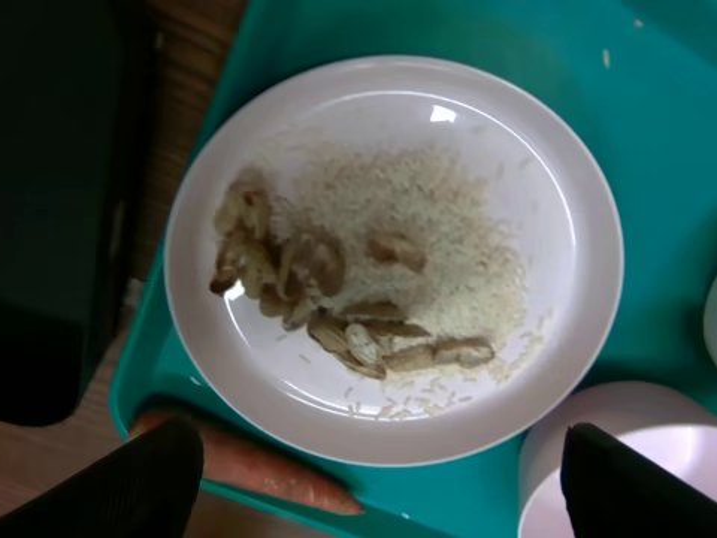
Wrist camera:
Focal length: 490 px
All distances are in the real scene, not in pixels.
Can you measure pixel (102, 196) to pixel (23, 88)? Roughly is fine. 6 centimeters
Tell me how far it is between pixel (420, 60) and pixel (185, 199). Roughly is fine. 10 centimeters
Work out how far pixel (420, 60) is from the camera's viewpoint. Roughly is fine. 16 centimeters
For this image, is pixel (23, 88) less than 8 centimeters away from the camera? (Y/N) N
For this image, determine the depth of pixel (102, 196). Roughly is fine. 18 centimeters
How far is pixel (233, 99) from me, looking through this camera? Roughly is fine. 18 centimeters
